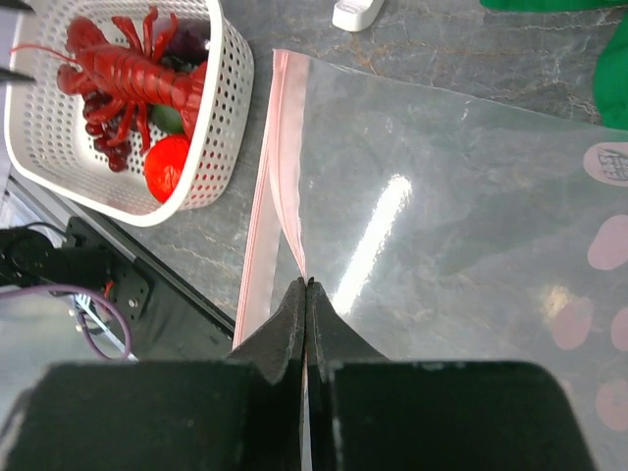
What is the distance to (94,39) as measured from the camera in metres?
0.422

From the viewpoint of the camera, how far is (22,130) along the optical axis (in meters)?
0.496

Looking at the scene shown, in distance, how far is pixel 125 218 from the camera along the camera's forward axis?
1.248ft

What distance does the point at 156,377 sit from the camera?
0.033 metres

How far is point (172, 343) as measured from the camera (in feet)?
1.544

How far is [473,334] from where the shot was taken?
1.007 ft

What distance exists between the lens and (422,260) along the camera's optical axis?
1.070ft

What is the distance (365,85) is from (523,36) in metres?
0.128

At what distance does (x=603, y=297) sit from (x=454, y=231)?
0.110 meters

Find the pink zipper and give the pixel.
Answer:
[263, 206]

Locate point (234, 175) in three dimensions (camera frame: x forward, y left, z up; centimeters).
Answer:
(42.3, 8.6, 6.8)

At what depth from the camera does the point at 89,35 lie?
0.426 metres

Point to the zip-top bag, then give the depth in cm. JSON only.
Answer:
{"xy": [442, 196], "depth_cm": 31.8}

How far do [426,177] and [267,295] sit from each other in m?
0.200

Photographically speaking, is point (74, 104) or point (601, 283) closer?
point (601, 283)

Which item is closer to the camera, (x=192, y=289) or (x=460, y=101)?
(x=460, y=101)

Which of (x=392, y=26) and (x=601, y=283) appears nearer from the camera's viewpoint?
(x=601, y=283)

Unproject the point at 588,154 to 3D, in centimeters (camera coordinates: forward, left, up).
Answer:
(26.9, -19.6, 5.8)

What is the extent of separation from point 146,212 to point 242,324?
6.07 inches
